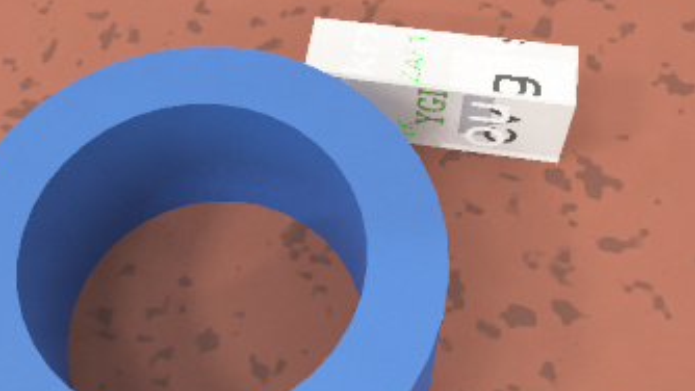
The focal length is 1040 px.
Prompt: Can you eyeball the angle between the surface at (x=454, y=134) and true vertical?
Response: approximately 0°

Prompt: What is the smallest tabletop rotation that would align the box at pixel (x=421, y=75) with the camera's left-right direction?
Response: approximately 9°

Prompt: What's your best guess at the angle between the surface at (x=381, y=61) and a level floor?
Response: approximately 0°

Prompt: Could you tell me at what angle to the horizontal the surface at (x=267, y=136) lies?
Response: approximately 90°

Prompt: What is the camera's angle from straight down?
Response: approximately 29°

